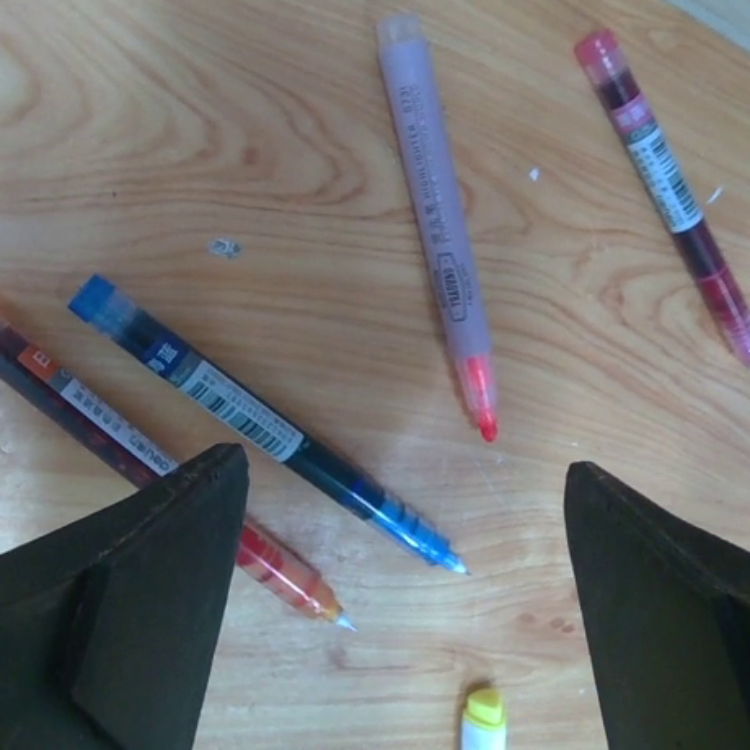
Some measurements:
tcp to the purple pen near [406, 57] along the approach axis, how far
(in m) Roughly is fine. 0.07 meters
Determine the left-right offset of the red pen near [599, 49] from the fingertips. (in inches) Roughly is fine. Right: 2 inches
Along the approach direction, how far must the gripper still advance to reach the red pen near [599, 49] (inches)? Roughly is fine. 4 inches
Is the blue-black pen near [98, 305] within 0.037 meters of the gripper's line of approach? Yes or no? No
